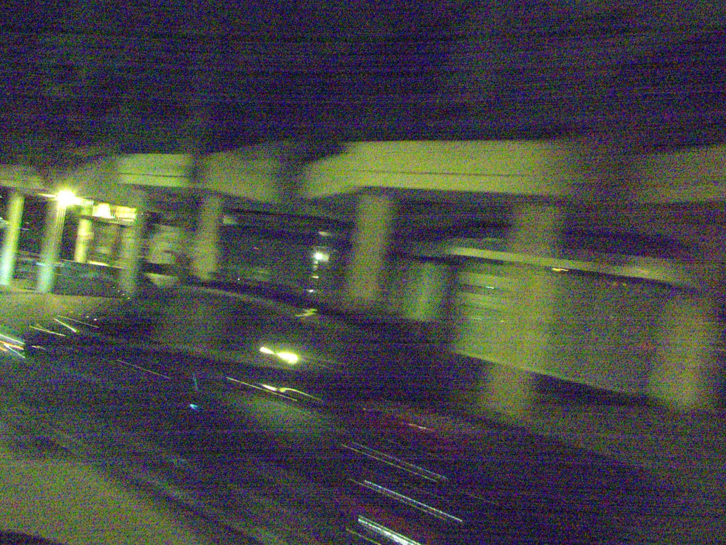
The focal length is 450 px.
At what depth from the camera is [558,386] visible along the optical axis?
7092mm

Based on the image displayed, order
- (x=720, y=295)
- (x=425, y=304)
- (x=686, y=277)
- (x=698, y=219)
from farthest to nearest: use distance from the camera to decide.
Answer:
(x=425, y=304) → (x=720, y=295) → (x=686, y=277) → (x=698, y=219)

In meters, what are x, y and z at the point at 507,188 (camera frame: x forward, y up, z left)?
(5.64, 0.99, -1.76)

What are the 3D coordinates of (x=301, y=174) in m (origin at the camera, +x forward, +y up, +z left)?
(8.94, 1.88, 1.25)

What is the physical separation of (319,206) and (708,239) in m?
6.60

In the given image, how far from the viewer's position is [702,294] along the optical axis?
23.5 feet

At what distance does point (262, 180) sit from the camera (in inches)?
343

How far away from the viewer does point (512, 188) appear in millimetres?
5599

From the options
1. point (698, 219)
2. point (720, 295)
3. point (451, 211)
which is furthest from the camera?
point (451, 211)

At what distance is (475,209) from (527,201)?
2140 mm

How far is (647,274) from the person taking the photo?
664 cm

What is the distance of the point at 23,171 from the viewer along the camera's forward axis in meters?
11.4

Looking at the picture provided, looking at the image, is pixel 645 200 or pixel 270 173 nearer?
pixel 645 200

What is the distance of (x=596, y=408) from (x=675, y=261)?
2589 millimetres

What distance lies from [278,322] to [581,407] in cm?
585

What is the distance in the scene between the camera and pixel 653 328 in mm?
7098

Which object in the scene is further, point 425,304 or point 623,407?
point 425,304

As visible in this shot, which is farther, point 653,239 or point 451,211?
point 451,211

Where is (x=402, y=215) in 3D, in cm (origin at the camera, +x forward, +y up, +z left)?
(1034, 124, -88)

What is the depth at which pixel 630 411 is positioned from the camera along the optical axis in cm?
665

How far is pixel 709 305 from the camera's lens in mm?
7337

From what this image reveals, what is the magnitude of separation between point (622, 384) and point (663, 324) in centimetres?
121

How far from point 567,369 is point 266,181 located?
20.5ft
